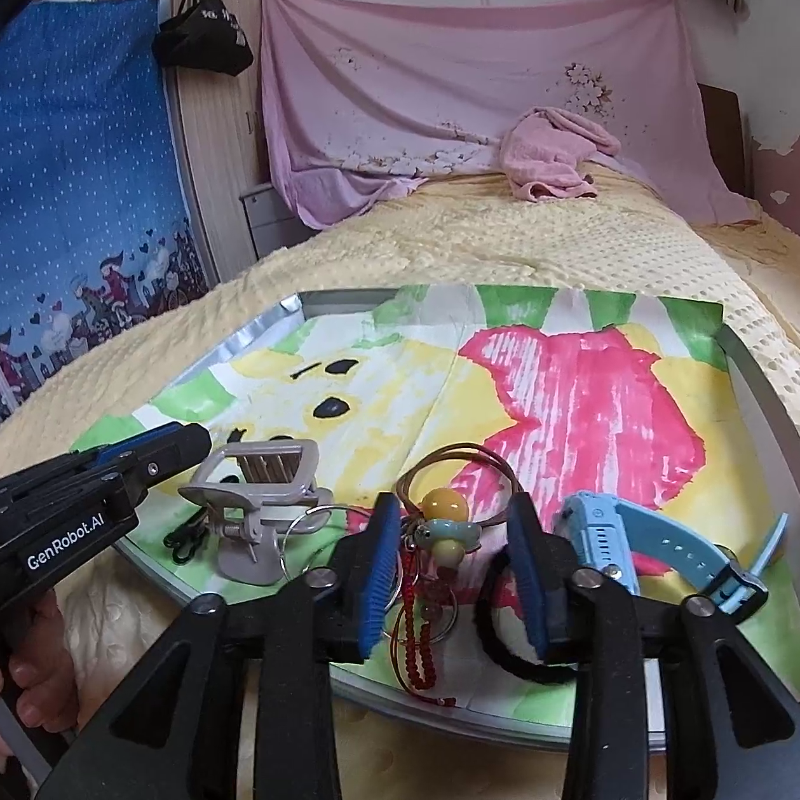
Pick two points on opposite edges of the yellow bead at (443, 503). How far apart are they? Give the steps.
Actual span ≈ 1.7 cm
Opposite edges: (421, 502), (468, 505)
Apparent span = √((468 - 421)² + (505 - 502)²) = 47 px
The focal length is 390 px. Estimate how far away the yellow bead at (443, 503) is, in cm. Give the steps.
Depth = focal length × actual span / apparent span = 390 × 1.7 / 47 = 14.1 cm
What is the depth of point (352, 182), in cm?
106.0
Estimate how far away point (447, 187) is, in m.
0.965
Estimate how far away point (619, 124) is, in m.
1.039
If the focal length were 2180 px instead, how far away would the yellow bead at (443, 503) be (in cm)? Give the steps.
Depth = focal length × actual span / apparent span = 2180 × 1.7 / 47 = 78.9 cm
